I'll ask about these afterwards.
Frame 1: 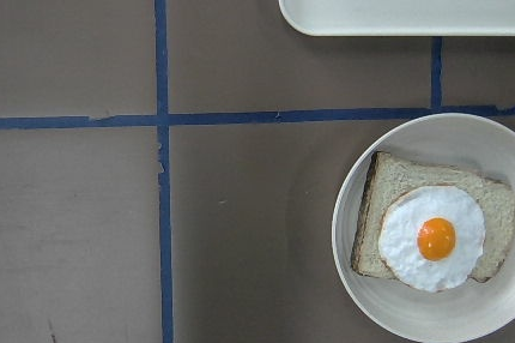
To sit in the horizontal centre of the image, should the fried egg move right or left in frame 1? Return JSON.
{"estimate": "left"}
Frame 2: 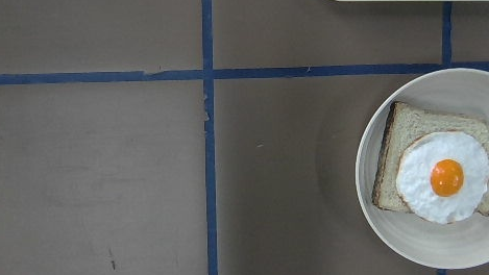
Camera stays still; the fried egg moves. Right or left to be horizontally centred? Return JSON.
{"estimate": "left"}
